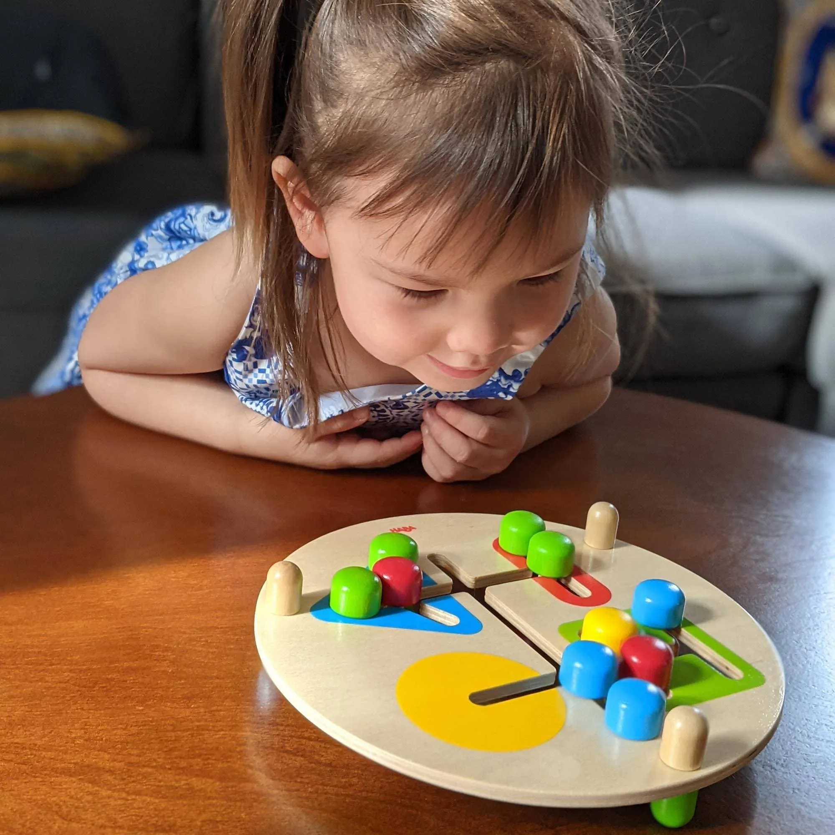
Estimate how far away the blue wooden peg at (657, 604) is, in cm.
55.0
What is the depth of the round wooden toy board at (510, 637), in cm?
49.9
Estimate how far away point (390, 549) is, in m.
0.600
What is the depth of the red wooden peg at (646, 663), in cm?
49.4
